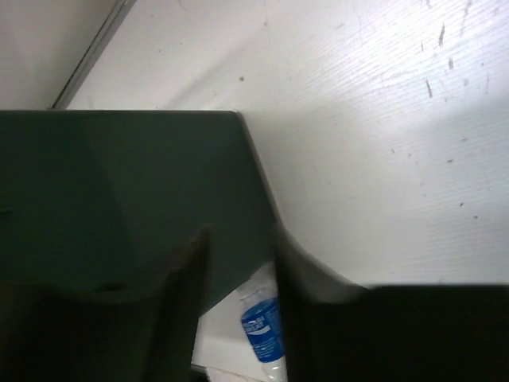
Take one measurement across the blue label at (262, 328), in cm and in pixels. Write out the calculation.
Physical size: about 8.0 cm
Endpoints: (257, 304), (269, 361)
Apparent size = sqrt((269 - 257)^2 + (361 - 304)^2) = 58 px
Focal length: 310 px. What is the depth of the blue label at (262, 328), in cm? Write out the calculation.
Depth = focal length * physical size / apparent size = 310 * 8.0 / 58 = 42.8 cm
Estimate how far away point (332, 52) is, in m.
0.330
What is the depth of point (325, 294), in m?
0.071
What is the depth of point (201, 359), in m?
0.693
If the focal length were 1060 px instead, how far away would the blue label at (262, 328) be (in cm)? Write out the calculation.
Depth = focal length * physical size / apparent size = 1060 * 8.0 / 58 = 146.2 cm
